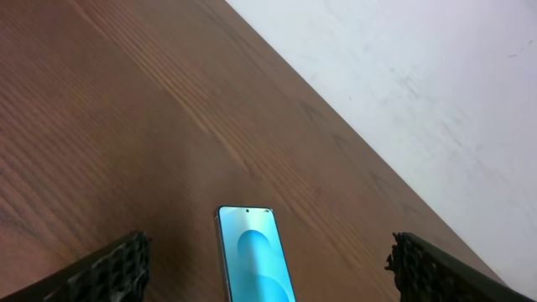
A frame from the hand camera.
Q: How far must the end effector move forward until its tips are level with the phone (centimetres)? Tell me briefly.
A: I'd say 10.5 cm.
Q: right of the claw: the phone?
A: no
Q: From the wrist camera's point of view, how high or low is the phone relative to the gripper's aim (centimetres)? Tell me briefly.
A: That's 12.9 cm down, gripper frame.
